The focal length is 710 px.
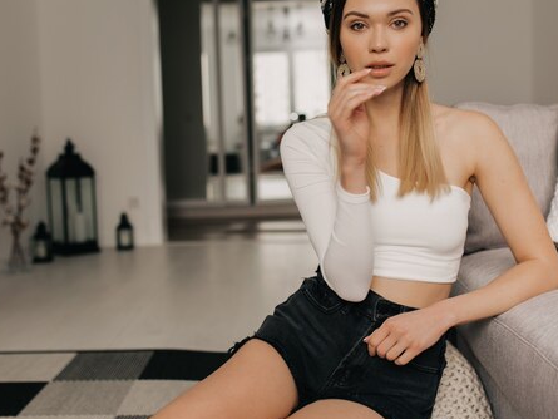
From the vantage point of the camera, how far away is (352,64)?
1.24m

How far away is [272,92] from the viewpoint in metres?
7.77

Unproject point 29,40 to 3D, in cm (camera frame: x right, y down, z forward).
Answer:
(-175, -118, 490)

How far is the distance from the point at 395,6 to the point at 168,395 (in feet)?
4.32

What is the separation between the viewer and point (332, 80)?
1337 mm

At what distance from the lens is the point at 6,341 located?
2662 millimetres

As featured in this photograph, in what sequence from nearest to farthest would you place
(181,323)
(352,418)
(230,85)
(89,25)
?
1. (352,418)
2. (181,323)
3. (89,25)
4. (230,85)

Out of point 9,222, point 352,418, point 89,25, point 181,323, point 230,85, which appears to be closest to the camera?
point 352,418

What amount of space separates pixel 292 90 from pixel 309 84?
0.67ft

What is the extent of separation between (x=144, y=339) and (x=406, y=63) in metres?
1.76

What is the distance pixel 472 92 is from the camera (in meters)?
5.07

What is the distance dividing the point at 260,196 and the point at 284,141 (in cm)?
608

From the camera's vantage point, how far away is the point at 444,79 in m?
5.05

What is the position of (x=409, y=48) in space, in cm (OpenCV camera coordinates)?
(22, -28, 122)

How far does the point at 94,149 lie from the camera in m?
5.14

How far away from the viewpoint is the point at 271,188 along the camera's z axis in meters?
7.51

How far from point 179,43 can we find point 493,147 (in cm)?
629

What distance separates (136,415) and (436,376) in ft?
3.17

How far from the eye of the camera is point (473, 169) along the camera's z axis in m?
1.30

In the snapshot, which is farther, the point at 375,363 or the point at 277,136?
the point at 277,136

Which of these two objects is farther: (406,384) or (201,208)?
(201,208)

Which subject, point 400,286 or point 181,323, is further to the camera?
point 181,323

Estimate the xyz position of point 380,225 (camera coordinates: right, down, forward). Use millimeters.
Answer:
(181, 28, 1267)
